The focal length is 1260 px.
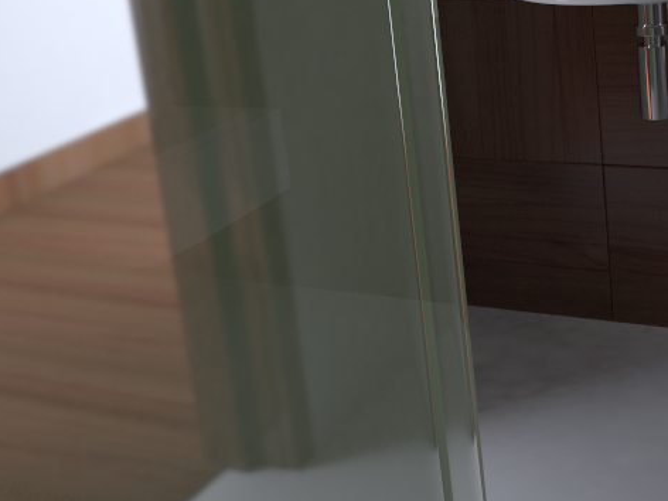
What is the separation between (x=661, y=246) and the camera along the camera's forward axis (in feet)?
7.63

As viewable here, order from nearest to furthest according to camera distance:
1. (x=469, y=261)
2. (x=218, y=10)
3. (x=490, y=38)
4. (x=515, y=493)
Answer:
(x=218, y=10)
(x=515, y=493)
(x=490, y=38)
(x=469, y=261)

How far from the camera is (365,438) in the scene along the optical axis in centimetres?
69

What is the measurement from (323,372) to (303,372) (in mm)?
19

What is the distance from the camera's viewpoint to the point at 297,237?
0.62 metres

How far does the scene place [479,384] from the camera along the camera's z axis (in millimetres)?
2264

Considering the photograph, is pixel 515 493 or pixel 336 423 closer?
pixel 336 423

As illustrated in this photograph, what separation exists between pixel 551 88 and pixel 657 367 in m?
0.54

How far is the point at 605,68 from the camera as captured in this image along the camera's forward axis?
7.38 feet

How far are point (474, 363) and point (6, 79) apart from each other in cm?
196

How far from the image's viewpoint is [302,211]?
618 mm

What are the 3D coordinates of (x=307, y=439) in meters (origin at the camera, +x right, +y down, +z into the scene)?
(-0.01, 0.09, 0.64)

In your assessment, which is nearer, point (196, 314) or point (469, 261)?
point (196, 314)

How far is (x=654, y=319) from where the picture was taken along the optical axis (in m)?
2.39

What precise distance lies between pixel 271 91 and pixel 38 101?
0.50 feet

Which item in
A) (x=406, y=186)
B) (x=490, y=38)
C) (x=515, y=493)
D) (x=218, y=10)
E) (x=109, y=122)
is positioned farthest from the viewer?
(x=490, y=38)

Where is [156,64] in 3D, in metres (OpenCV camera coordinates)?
(-0.07, -0.08, 0.51)

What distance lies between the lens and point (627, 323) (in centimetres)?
242

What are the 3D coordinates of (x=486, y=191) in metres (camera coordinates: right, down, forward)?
(0.30, -0.12, 2.47)

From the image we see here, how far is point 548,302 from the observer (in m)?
2.49

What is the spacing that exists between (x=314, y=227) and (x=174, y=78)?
14 centimetres

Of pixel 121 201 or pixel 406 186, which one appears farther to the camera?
pixel 406 186

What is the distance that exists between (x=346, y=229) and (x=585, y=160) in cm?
175
